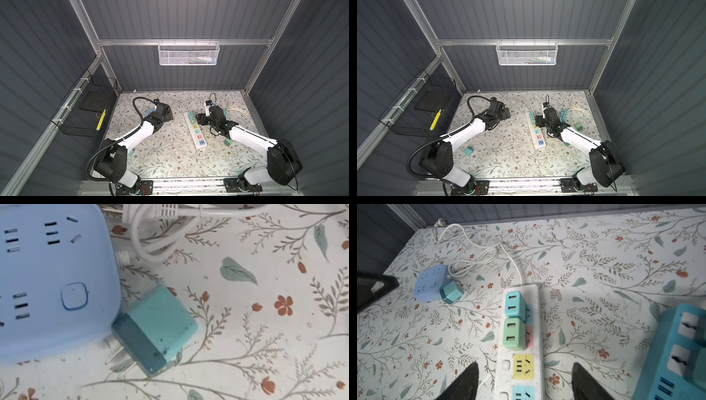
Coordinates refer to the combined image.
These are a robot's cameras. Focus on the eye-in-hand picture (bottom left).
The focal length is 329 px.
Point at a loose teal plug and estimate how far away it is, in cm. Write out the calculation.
Pixel: (153, 328)
Endpoints: (129, 353), (185, 308)
Apparent size = √((185 − 129)² + (353 − 308)²) = 72 px
Physical size ≈ 4.5 cm
Depth = focal length × physical size / apparent size = 329 × 4.5 / 72 = 20.6 cm
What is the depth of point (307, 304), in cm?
26.7
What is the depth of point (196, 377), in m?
0.235
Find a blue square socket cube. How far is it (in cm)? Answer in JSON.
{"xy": [33, 278], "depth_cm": 20.8}
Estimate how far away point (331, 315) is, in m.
0.268
